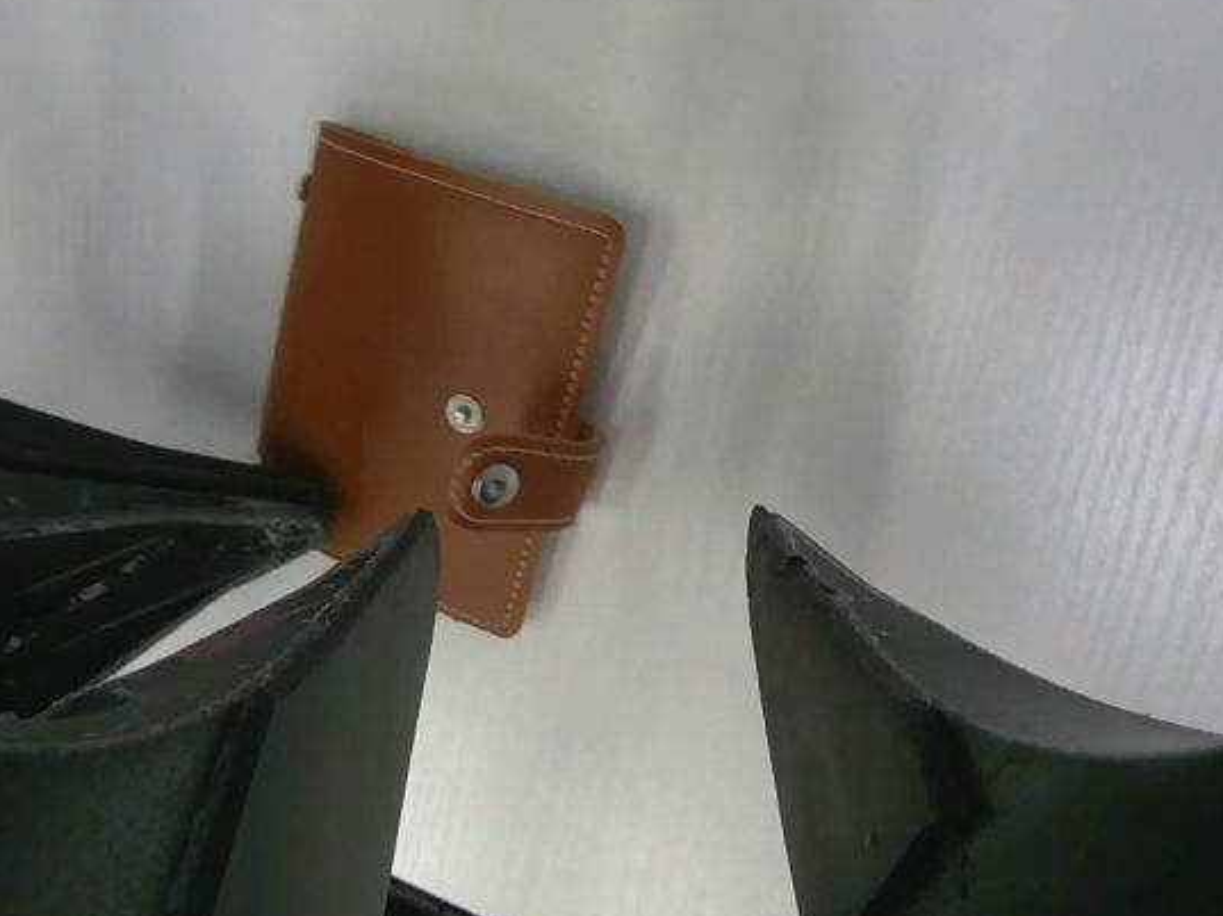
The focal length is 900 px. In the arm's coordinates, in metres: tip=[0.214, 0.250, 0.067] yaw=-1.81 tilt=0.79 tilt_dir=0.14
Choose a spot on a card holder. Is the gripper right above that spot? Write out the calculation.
Card holder: pixel (449, 290)
Spot straight below the gripper: (680, 467)
Offset right in the image: about -0.049 m
Offset up in the image: about 0.038 m
Image right, in the arm's axes = (cos(yaw), sin(yaw)) = (cos(-1.81), sin(-1.81)) = (-0.237, -0.972)
Image up, in the arm's axes = (-sin(yaw), cos(yaw)) = (0.972, -0.237)
Move = offset right * image right + offset up * image up = -0.049 * (-0.237, -0.972) + 0.038 * (0.972, -0.237) = (0.049, 0.039) m
New position = tip + move = (0.214, 0.250) + (0.049, 0.039) = (0.263, 0.289) m
Distance to move = sqrt(0.049^2 + 0.039^2) = 0.063 m
Lined up (within 0.02 m)? 0.063 >= 0.02, so no
